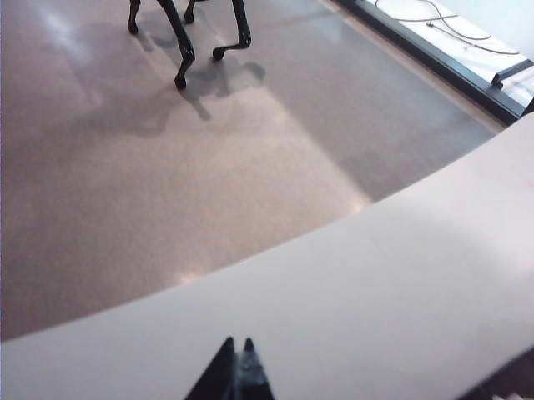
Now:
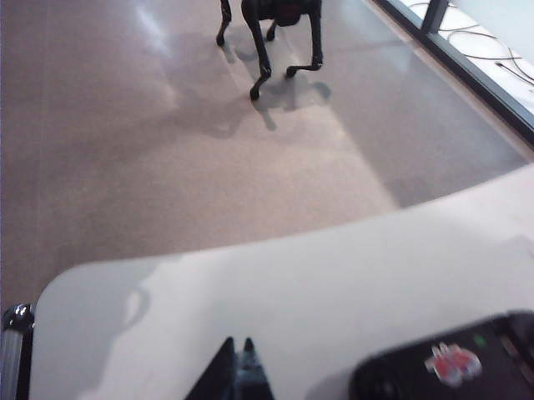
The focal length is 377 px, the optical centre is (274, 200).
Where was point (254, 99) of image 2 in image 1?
[181, 88]
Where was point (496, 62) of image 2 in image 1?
[427, 23]
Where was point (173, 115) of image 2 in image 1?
[87, 117]
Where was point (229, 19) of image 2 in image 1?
[138, 2]
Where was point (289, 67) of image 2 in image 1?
[215, 49]
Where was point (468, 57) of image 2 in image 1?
[399, 21]
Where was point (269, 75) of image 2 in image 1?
[192, 58]
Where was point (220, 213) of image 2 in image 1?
[160, 223]
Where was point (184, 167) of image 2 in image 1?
[110, 176]
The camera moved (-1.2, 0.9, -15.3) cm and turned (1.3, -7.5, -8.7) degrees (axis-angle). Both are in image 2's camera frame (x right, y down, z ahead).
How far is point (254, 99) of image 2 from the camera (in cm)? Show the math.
Match in image 1: (181, 88)
Lens distortion: small
Corrected for the turn = (181, 88) rotated by (-1.3, 7.5, 8.7) degrees = (249, 91)
Shift in y = 91 - 99 = -8 px, too small to triangulate
Depth: about 175.1 cm
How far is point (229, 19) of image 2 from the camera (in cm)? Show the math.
Match in image 1: (138, 2)
Lens distortion: small
Corrected for the turn = (138, 2) rotated by (-1.3, 7.5, 8.7) degrees = (222, 5)
Shift in y = 5 - 19 = -14 px
Pixels from centre = 5 - 200 = -195 px
Depth = (focal length * move down - pixels from centre * move ahead) / shift = (377 * 0.9 - (-195) * (-15.3)) / (-14) = (339.3 - 2983.5) / (-14) = -2644.2 / (-14) = 188.9 cm
